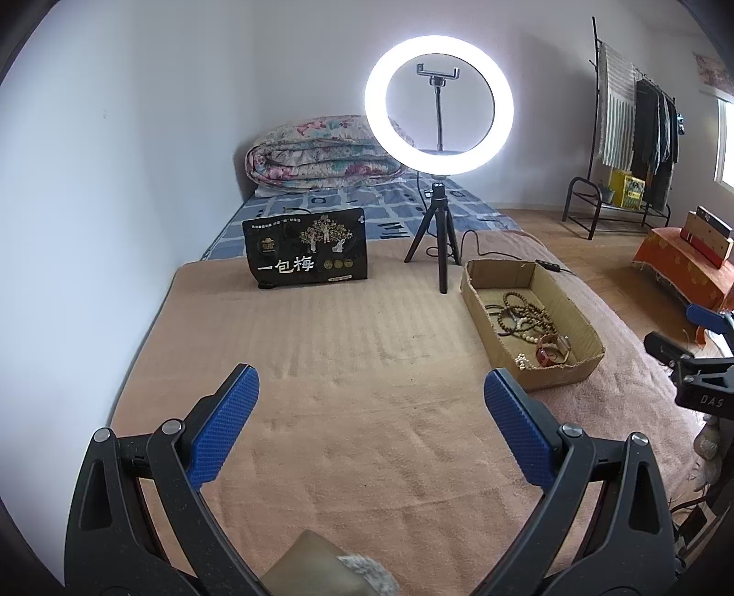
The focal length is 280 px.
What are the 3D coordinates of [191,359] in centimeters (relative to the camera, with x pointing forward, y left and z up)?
(39.4, 29.4, -11.6)

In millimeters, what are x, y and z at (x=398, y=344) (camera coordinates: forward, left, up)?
(425, -46, -85)

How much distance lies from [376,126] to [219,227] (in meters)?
0.721

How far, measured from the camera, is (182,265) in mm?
608

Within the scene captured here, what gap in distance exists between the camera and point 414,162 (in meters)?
0.451

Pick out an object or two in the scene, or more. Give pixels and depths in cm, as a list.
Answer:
- folded quilt (321,156): 111.7 cm

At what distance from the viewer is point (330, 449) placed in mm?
288

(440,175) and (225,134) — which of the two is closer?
(440,175)

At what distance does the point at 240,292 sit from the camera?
550 millimetres

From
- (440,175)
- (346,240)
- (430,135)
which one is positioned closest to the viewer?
(440,175)

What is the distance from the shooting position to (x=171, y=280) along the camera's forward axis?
564 mm

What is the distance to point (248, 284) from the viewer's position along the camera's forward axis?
573 mm

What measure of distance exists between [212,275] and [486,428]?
62.5 cm

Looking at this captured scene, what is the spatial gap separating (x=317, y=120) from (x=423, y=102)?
0.782 meters

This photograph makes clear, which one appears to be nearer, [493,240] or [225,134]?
[493,240]

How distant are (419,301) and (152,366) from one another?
0.500 metres

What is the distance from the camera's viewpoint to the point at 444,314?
18.84 inches

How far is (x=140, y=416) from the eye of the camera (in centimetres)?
28.9
